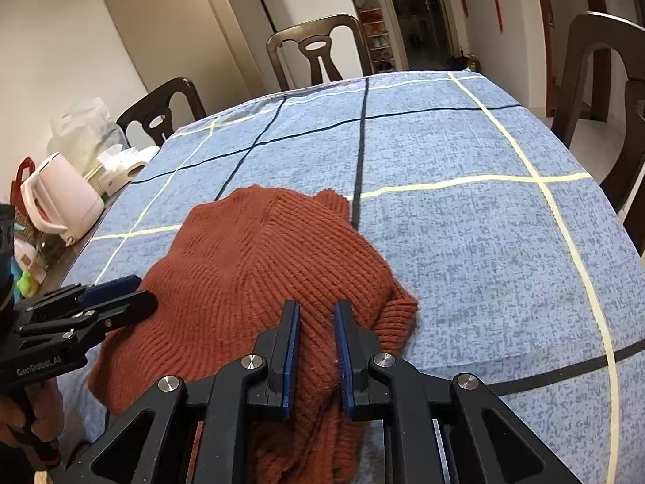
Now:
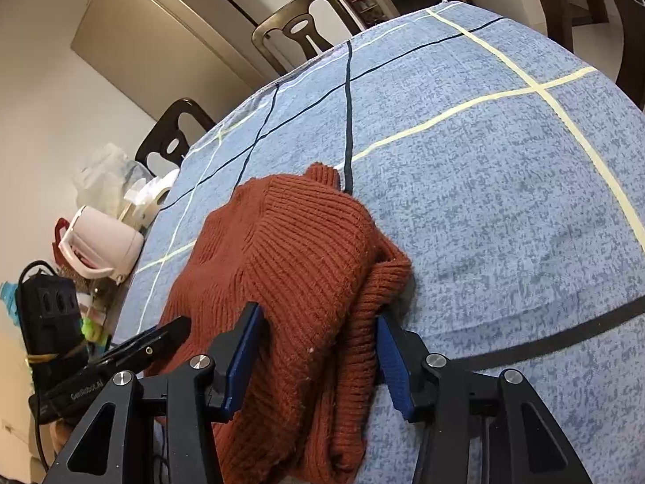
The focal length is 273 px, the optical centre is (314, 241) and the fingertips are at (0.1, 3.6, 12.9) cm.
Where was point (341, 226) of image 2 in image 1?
[356, 259]
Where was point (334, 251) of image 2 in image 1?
[350, 281]
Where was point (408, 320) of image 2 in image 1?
[407, 352]
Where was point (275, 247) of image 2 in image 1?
[283, 262]
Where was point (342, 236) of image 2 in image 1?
[358, 270]
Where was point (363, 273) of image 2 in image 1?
[378, 307]
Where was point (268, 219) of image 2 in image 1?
[272, 230]
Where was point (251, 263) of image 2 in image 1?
[258, 270]
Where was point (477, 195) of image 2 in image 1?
[476, 259]
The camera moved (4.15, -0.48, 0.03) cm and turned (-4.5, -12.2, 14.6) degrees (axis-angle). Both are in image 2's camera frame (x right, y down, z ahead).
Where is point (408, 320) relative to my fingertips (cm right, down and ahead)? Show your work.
In image 1: (407, 352)
Lens distortion: too large to triangulate
Estimated depth ≈ 11.2 cm
Right of the camera ≈ 4.2 cm
Down from the camera ≈ 3.5 cm
From the fingertips = (right, down, depth) − fingertips = (4.2, 3.5, 11.2) − (0.1, 3.6, 12.9) = (4.1, -0.1, -1.7) cm
Is that point where the fingertips would close? maybe
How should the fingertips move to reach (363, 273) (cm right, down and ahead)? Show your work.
In image 1: (378, 307)
Lens distortion: small
Corrected for the turn = (378, 307) rotated by (4.5, 12.2, -14.6) degrees = (455, 262)
Parallax in x = 455 − 363 = 92 px
Pixels from centre = 455 − 314 = 141 px
Depth = (focal length × move right − pixels from centre × move ahead) ÷ parallax = (273 × 4.15 − 141 × 0.03) ÷ 92 = (1132.95 − 4.23) ÷ 92 = 1128.72 ÷ 92 = 12.3 cm
Right of the camera = (x − centre x) × depth ÷ focal length = (363 − 314) × 12.3 ÷ 273 = 2.2 cm
Down from the camera = (y − centre y) × depth ÷ focal length = (273 − 241) × 12.3 ÷ 273 = 1.4 cm
From the fingertips = (right, down, depth) − fingertips = (2.2, 1.4, 12.3) − (0.1, 3.6, 12.9) = (2.1, -2.2, -0.6) cm
Is that point where the fingertips would close? no
